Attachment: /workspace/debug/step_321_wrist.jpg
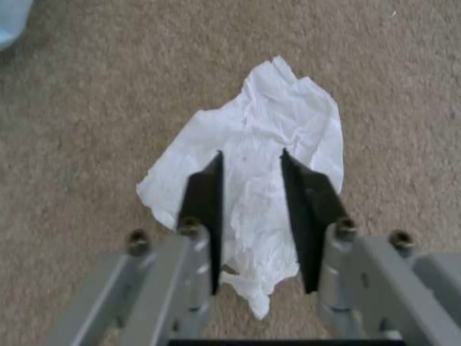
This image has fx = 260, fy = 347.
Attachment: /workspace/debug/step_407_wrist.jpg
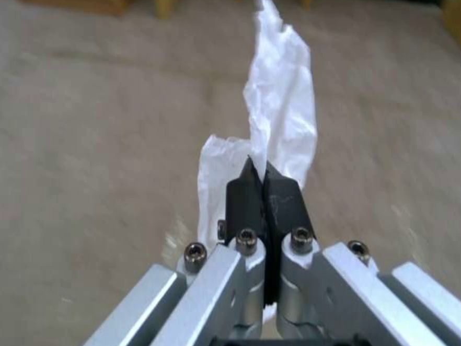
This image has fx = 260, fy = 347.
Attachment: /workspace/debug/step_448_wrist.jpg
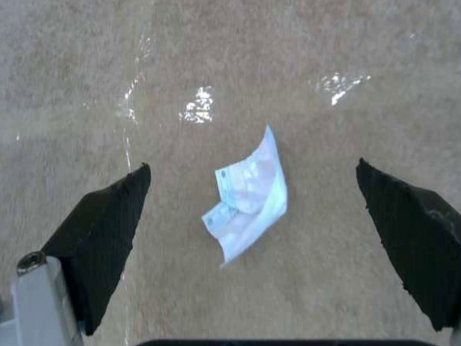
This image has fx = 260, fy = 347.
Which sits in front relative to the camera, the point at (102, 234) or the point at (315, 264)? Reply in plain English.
Weighing the point at (102, 234) against the point at (315, 264) for camera distance, the nearer is the point at (102, 234).

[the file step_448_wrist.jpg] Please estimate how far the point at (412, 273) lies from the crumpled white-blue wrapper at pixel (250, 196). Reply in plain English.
Between the point at (412, 273) and the crumpled white-blue wrapper at pixel (250, 196), the distance is 9.3 inches.

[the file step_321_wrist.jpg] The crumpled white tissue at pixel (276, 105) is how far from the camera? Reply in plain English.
Measured from the camera, the crumpled white tissue at pixel (276, 105) is 6.7 inches away.

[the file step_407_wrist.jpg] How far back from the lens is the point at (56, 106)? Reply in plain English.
From the lens, the point at (56, 106) is about 29.3 inches away.

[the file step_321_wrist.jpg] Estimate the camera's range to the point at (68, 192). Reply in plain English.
The range from the camera to the point at (68, 192) is 6.1 inches.

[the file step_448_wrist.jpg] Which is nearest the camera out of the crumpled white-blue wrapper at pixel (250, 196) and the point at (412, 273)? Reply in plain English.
Out of the crumpled white-blue wrapper at pixel (250, 196) and the point at (412, 273), closest to the camera is the point at (412, 273).

